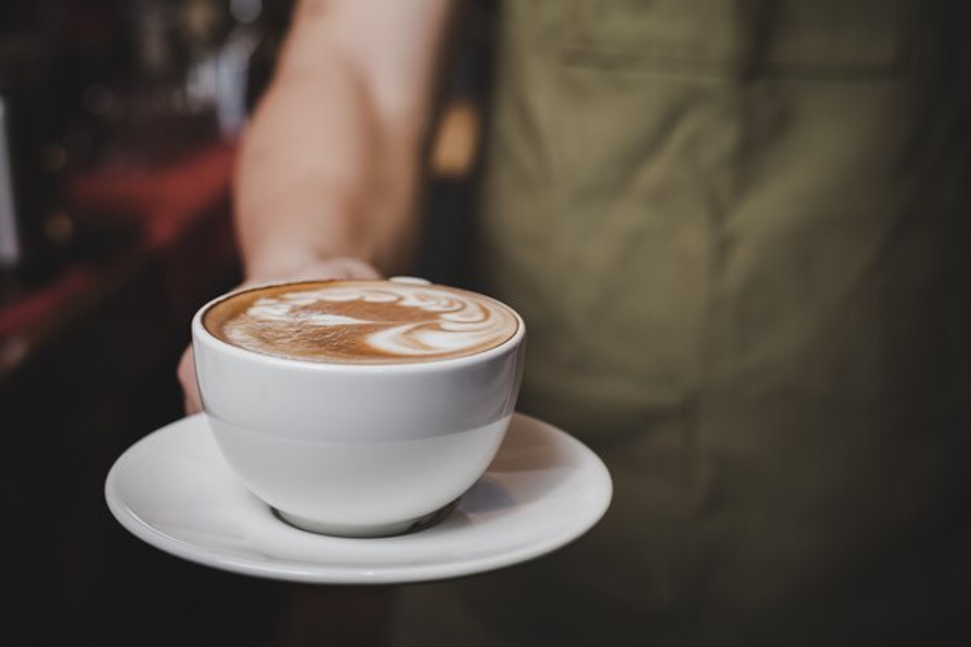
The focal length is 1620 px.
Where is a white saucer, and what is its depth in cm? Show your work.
Location: (264, 545)
Endpoints: (110, 508), (604, 508)
Apparent size = 604 − 110 = 494 px
Physical size ≈ 15.5 cm
Distance from the camera = focal length × physical size ÷ apparent size = 1620 × 15.5 ÷ 494 = 50.8 cm
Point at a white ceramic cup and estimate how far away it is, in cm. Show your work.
Location: (357, 432)
Endpoints: (211, 425), (503, 435)
Apparent size = √((503 − 211)² + (435 − 425)²) = 292 px
Physical size ≈ 8.9 cm
Distance from the camera = focal length × physical size ÷ apparent size = 1620 × 8.9 ÷ 292 = 49.4 cm
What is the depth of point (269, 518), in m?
0.513
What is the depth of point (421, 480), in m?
0.506
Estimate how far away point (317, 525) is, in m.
0.509
